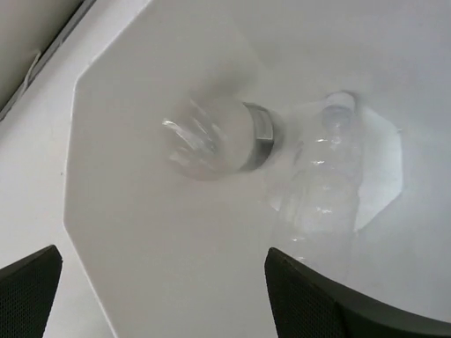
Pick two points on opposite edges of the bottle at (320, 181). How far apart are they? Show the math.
Physical size: about 7.2 cm
Opposite edges: (292, 176), (358, 189)
Apparent size = sqrt((358 - 292)^2 + (189 - 176)^2) = 67 px
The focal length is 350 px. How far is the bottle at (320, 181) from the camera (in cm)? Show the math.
Depth = focal length * physical size / apparent size = 350 * 7.2 / 67 = 37.6 cm
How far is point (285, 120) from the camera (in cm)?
38.9
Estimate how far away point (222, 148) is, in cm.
32.7
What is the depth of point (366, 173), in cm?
37.0
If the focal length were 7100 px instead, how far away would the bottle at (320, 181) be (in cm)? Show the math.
Depth = focal length * physical size / apparent size = 7100 * 7.2 / 67 = 763.0 cm
